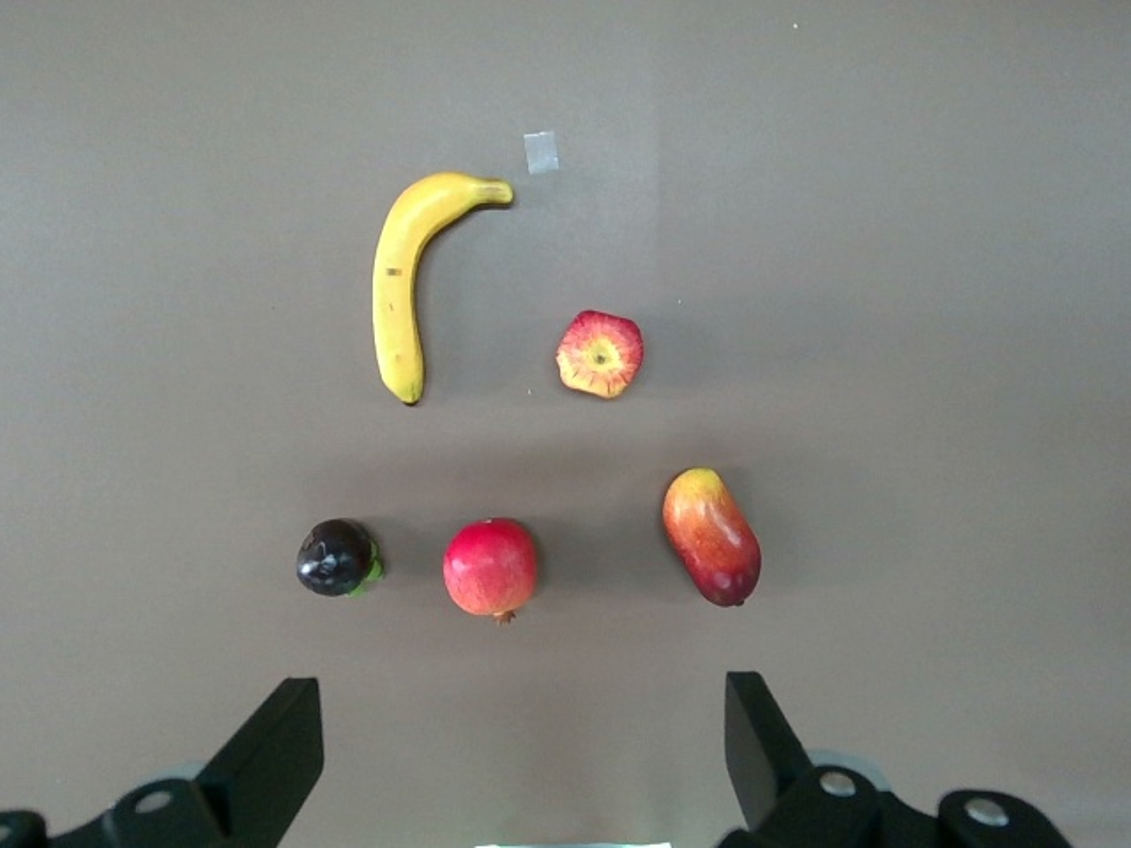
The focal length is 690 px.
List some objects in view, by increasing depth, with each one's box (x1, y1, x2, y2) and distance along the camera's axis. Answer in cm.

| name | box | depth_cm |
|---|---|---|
| red apple | [557, 311, 643, 399] | 50.7 |
| yellow banana | [373, 171, 512, 405] | 51.5 |
| red apple | [444, 518, 537, 624] | 53.8 |
| red apple | [663, 468, 762, 606] | 54.7 |

